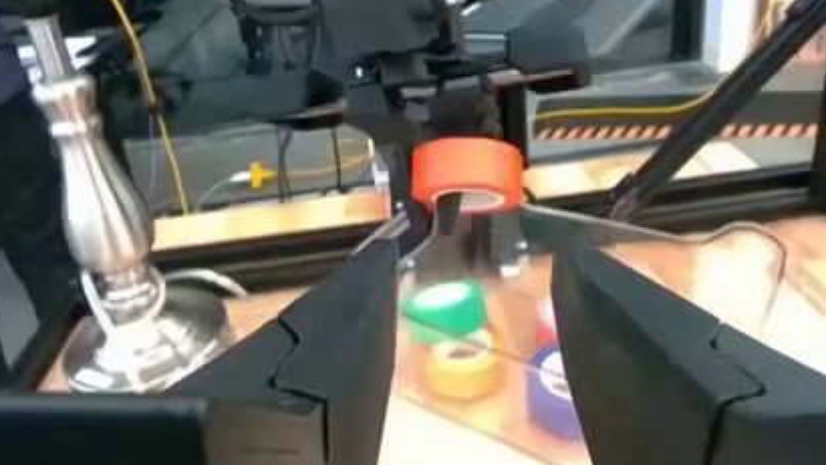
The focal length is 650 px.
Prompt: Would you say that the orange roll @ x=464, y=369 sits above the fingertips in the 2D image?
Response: no

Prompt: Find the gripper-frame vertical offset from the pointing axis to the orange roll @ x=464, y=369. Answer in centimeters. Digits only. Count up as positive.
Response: -24.3

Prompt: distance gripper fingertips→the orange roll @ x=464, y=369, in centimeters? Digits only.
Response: 37.2

